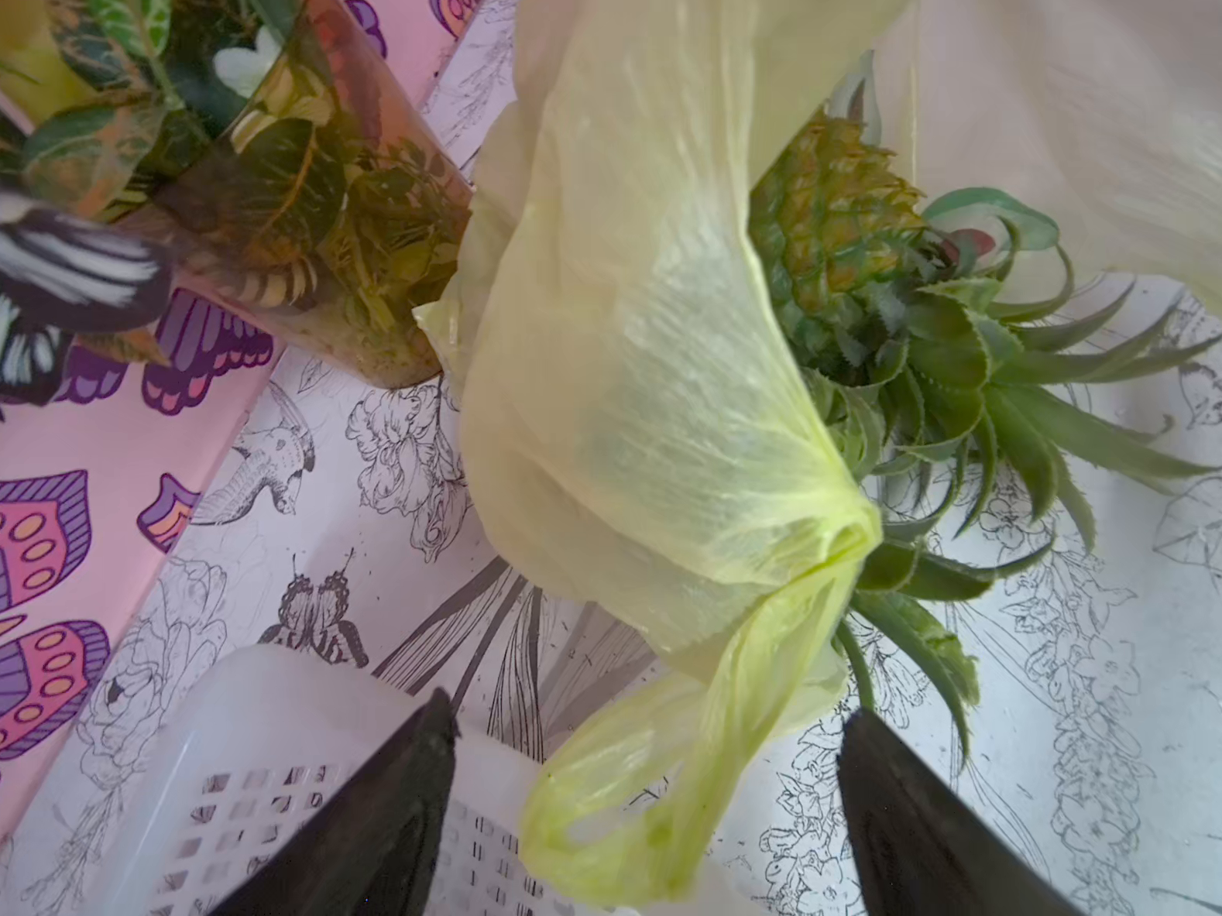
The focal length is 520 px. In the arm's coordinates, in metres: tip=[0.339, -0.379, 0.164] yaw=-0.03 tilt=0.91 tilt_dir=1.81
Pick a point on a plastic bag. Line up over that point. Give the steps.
Plastic bag: pixel (634, 533)
Spot straight below the gripper: (761, 702)
Error right in the image ≈ -0.003 m
Error up in the image ≈ 0.035 m
Image right, in the arm's axes = (cos(yaw), sin(yaw)) = (cos(-0.03), sin(-0.03)) = (1.000, -0.030)
Image up, in the arm's axes = (-sin(yaw), cos(yaw)) = (0.030, 1.000)
Move = error right × image right + error up × image up = -0.003 × (1.000, -0.030) + 0.035 × (0.030, 1.000) = (-0.002, 0.035) m
New position = tip + move = (0.339, -0.379) + (-0.002, 0.035) = (0.337, -0.344) m
Distance to move = √((-0.002)² + 0.035²) = 0.035 m
Lined up to begin with (within 0.02 m)? 0.035 ≥ 0.02, so no
